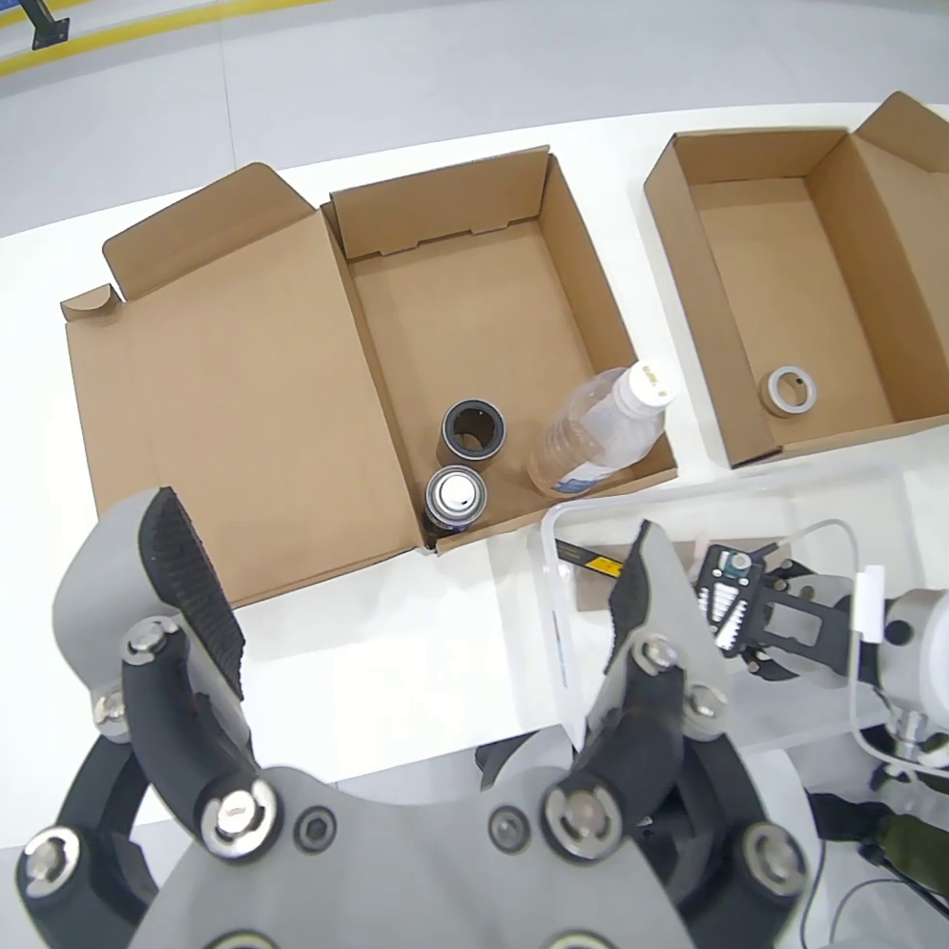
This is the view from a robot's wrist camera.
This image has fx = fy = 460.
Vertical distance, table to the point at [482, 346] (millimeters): 0
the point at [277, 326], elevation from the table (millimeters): 52
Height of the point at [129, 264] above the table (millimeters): 51
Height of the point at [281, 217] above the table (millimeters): 66
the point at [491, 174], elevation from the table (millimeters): 64
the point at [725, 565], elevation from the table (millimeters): 139
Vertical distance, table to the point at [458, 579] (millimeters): 0
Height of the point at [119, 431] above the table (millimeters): 17
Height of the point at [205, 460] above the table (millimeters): 35
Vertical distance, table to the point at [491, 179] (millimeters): 61
